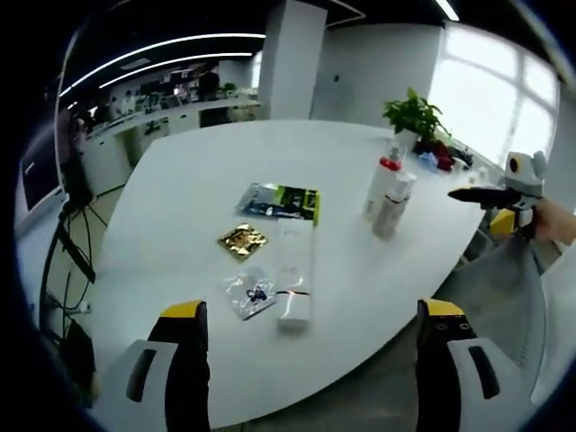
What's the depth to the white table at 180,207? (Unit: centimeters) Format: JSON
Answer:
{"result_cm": 33.9}
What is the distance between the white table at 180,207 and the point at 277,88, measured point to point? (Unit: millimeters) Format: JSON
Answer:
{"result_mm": 2667}
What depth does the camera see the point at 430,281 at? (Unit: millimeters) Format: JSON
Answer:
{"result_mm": 271}
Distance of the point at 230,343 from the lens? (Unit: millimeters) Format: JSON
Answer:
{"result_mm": 173}
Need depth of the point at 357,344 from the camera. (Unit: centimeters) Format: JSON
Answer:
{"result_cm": 19.1}
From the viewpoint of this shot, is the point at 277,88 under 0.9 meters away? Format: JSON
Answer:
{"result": false}
